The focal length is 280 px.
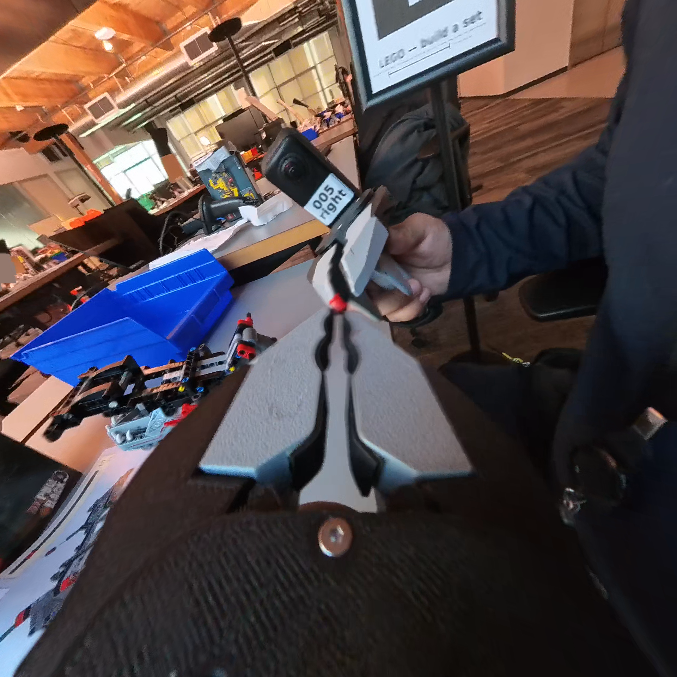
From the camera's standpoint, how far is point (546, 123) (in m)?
2.808

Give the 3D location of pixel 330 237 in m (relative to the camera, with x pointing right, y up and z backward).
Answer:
(-0.007, 0.089, -0.252)

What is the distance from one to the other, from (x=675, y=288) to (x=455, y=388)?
143mm

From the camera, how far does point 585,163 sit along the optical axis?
0.861ft

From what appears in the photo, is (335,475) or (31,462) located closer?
(335,475)

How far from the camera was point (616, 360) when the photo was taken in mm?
170

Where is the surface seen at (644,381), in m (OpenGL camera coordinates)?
(0.166, -0.023, -0.154)

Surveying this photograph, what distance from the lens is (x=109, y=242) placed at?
2.662 feet

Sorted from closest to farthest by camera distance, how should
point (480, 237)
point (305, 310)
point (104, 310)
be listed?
1. point (480, 237)
2. point (305, 310)
3. point (104, 310)

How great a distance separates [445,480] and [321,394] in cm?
3.9

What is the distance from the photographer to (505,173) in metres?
2.283

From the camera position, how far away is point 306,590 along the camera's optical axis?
0.044 metres

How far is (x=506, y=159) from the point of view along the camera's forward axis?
8.248 feet

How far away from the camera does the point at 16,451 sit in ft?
0.918

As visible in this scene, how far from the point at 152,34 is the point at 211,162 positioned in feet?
22.024

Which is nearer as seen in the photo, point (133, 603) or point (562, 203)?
point (133, 603)

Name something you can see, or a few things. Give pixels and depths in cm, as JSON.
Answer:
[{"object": "sign stand", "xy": [446, 183], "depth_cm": 62.3}]

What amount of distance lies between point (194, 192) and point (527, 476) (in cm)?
380.2
